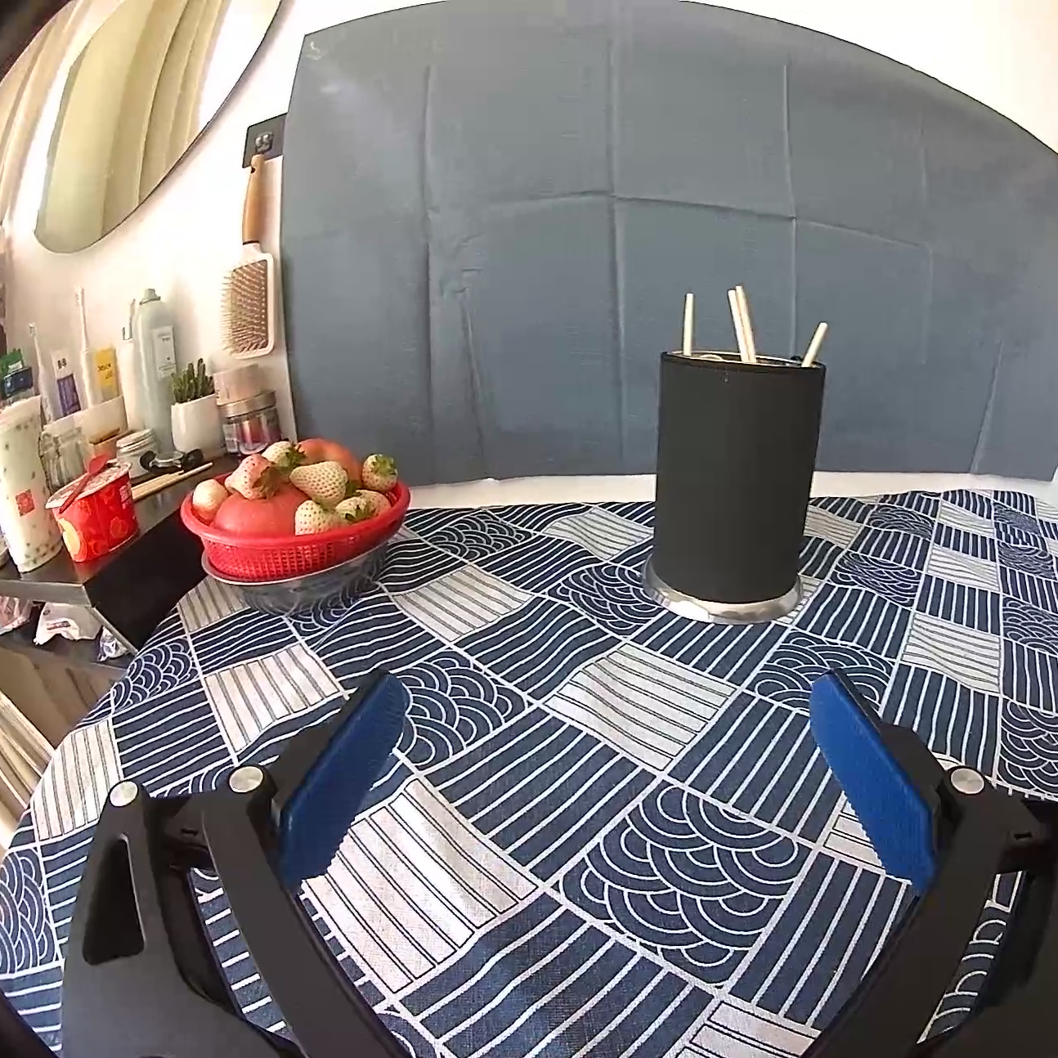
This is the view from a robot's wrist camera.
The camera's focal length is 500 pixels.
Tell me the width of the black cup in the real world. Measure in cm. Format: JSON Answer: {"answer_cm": 9.8}
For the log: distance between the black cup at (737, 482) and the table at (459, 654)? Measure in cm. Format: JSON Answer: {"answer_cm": 19.0}
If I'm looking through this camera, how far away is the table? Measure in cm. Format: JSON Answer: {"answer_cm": 27.9}
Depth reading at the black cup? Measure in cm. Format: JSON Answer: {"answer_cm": 28.4}
